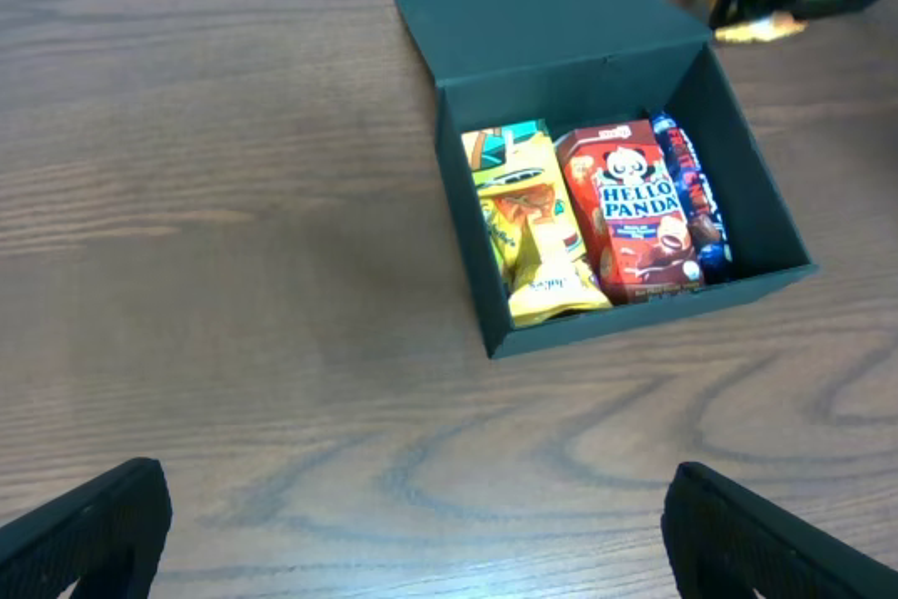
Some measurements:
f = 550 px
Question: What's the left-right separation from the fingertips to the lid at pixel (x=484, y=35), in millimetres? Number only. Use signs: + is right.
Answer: 54

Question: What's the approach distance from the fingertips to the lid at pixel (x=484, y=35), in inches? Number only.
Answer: 15.1

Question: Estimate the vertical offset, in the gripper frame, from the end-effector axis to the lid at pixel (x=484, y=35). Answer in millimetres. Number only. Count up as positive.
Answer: 70

